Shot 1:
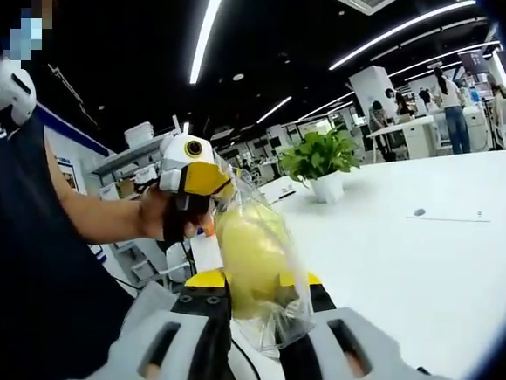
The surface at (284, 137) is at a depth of 556 cm.
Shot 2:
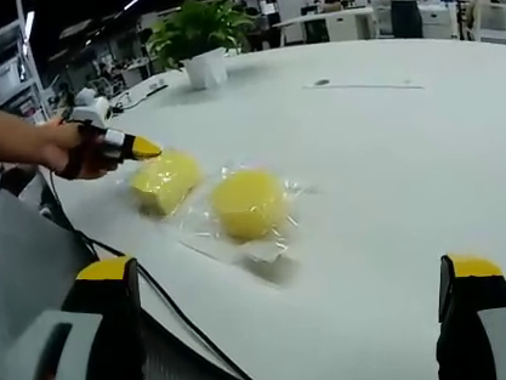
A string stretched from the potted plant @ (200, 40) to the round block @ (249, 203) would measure 69 cm.
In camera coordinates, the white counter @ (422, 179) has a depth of 26 cm.
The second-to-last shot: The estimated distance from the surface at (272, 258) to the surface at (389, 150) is 426 cm.
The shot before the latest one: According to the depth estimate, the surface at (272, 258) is 9 cm from the camera.
